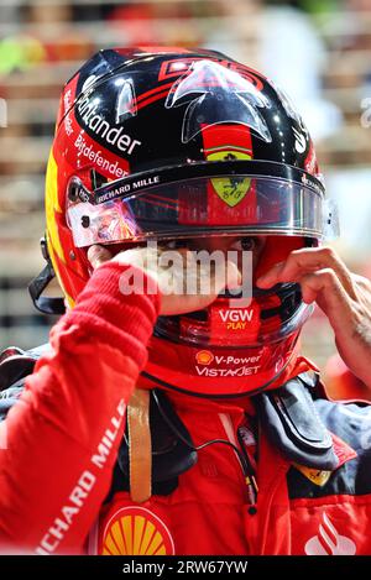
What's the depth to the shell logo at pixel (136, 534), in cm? 127.5
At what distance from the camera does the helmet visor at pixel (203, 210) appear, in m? 1.319
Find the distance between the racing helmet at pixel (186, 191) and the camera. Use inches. 52.1
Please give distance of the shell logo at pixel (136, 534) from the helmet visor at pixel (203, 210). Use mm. 272
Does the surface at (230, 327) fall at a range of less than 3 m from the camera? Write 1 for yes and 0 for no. 1
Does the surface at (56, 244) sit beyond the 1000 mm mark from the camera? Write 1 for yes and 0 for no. 1
